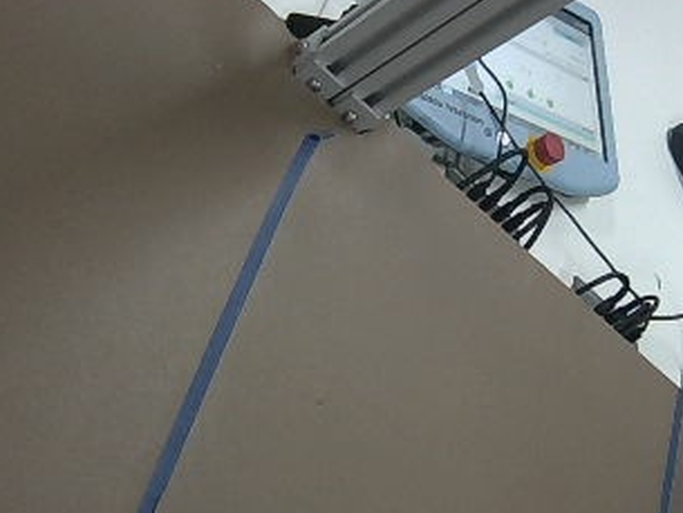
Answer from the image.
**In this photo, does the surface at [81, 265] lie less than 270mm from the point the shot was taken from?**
no

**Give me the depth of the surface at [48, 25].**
roughly 569mm

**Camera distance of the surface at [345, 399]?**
roughly 619mm

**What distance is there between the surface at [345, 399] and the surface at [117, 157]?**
roughly 192mm

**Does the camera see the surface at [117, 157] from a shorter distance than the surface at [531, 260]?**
yes

